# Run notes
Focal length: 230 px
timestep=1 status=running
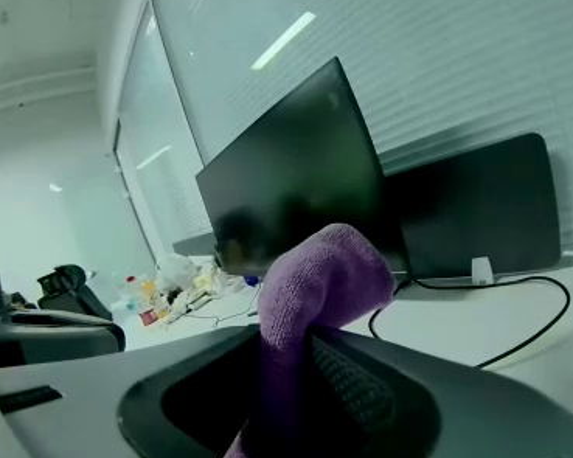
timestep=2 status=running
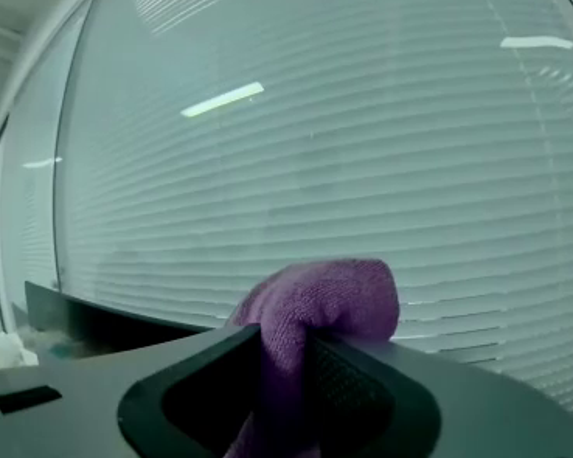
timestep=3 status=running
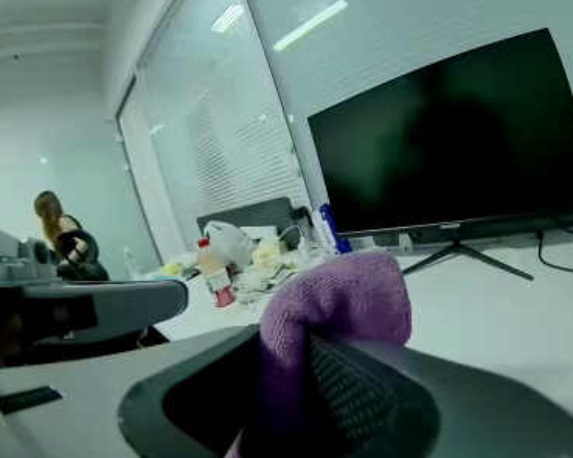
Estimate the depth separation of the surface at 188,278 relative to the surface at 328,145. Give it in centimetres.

By about 46.8 cm.

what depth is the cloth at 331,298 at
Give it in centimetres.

9.9 cm from the camera.

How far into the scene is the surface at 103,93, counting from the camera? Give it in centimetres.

Looks like 205.6 cm.

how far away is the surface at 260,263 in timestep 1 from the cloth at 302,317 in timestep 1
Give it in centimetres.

Close to 55.7 cm.

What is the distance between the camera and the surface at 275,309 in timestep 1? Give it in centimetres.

About 10.2 cm from the camera.

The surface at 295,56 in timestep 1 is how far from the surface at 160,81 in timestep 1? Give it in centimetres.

The distance is about 94.0 cm.

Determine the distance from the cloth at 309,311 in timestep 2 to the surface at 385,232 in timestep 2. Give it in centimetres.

Best guess: 19.0 cm.

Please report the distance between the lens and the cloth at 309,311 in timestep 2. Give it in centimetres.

The depth is 10.0 cm.

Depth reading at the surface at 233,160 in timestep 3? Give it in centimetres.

109.5 cm or so.

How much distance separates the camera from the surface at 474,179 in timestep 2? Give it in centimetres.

Depth: 21.8 cm.

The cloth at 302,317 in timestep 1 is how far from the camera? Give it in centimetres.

Close to 10.1 cm.

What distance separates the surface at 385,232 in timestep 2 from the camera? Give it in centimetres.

Somewhere near 25.6 cm.

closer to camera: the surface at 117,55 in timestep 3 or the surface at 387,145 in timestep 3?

That's the surface at 387,145 in timestep 3.

